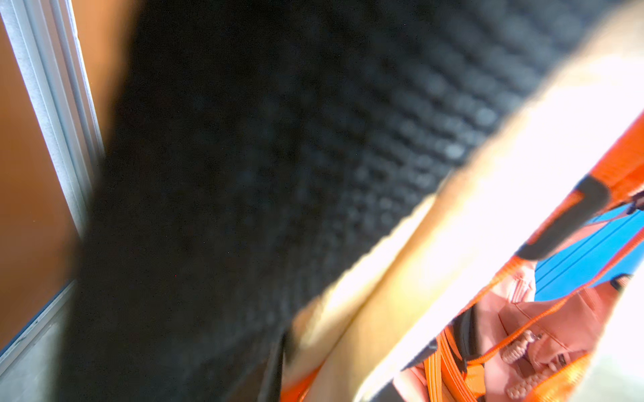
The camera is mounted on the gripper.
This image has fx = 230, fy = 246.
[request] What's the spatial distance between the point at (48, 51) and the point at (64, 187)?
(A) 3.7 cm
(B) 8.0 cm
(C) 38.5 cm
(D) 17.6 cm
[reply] (D) 17.6 cm
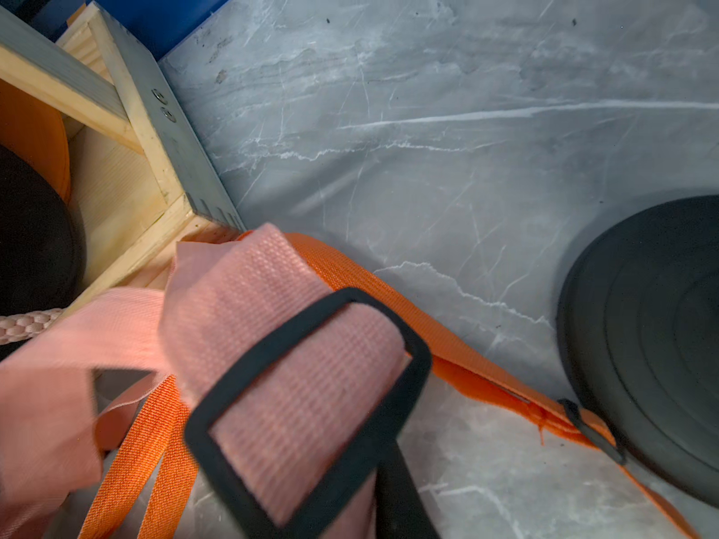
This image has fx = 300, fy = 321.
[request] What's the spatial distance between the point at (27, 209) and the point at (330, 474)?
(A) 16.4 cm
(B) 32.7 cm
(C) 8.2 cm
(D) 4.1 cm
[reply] (B) 32.7 cm
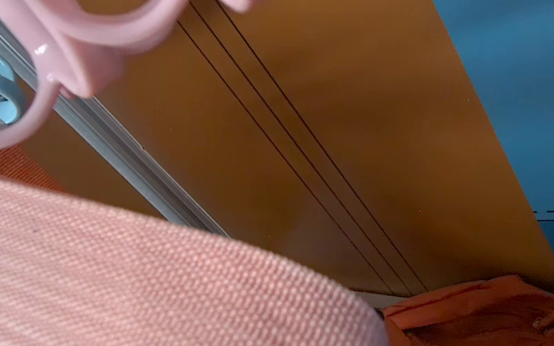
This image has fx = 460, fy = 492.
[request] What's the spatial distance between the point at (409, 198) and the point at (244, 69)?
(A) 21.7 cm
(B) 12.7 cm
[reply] (A) 21.7 cm
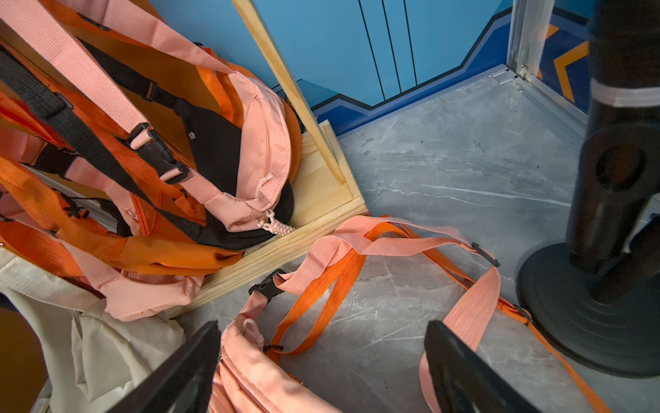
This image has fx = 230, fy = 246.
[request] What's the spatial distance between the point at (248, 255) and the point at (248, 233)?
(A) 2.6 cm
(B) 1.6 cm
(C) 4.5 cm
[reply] (C) 4.5 cm
